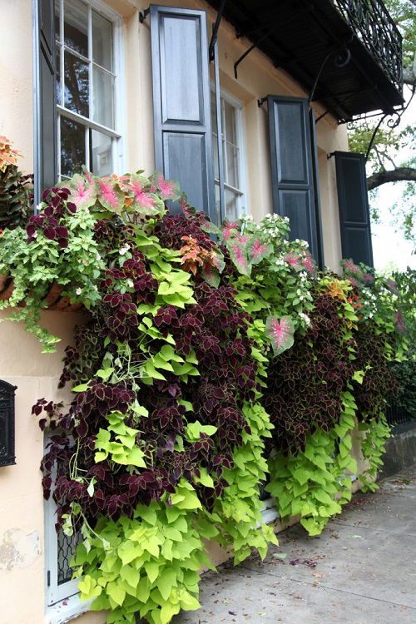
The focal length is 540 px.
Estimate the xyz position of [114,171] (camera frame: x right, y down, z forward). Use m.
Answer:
(-0.76, -1.13, 4.36)

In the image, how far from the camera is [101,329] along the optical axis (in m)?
3.25

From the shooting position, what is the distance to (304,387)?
15.6 ft

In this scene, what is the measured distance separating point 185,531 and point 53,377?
1199 mm

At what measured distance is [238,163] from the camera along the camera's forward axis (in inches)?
245

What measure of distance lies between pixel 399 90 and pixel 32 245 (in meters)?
6.67

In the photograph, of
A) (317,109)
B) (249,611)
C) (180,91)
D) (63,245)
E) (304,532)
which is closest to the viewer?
(63,245)

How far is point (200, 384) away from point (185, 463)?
0.58 meters

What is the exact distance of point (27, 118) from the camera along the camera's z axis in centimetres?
341

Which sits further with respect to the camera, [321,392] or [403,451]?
[403,451]

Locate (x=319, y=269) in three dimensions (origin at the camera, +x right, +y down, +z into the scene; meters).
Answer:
(1.26, -0.48, 6.16)

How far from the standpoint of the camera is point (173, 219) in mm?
3850

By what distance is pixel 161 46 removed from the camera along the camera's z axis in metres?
4.45

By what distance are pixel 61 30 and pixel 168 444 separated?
317cm

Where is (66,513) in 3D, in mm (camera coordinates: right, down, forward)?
(-794, 1129, 3025)

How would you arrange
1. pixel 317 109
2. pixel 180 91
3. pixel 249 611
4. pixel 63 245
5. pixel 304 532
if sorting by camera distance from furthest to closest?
pixel 317 109 > pixel 304 532 > pixel 180 91 > pixel 249 611 > pixel 63 245

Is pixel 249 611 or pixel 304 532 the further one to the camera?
pixel 304 532

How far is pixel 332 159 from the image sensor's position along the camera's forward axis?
320 inches

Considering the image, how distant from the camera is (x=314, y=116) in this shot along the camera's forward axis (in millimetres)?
6750

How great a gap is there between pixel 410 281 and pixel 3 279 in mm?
4944

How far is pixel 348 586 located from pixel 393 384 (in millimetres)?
2684

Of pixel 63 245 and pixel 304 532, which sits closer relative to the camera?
pixel 63 245

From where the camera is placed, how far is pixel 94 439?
9.94 ft
